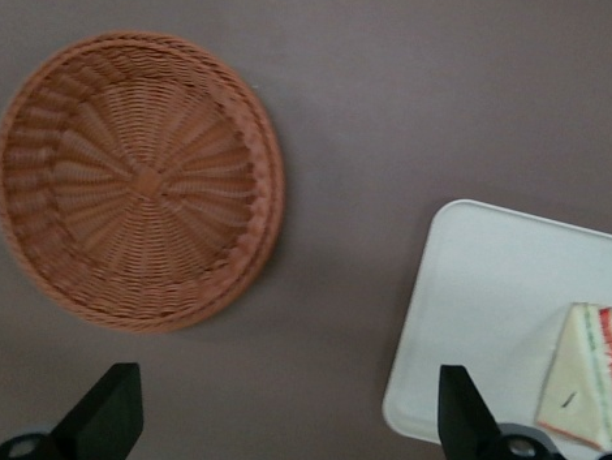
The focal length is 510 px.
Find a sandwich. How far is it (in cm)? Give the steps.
Position in the image: (591, 378)
Edge pixels: (587, 304), (587, 445)
Apparent size = 445 - 304 = 141 px
Physical size ≈ 15.2 cm
Distance = focal length * physical size / apparent size = 510 * 15.2 / 141 = 55.0 cm
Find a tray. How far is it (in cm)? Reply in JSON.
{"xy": [483, 280], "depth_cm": 53.5}
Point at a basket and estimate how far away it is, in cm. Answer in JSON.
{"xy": [141, 179], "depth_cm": 52.7}
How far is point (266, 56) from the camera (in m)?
0.524
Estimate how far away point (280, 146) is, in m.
0.532
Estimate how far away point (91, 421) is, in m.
0.116
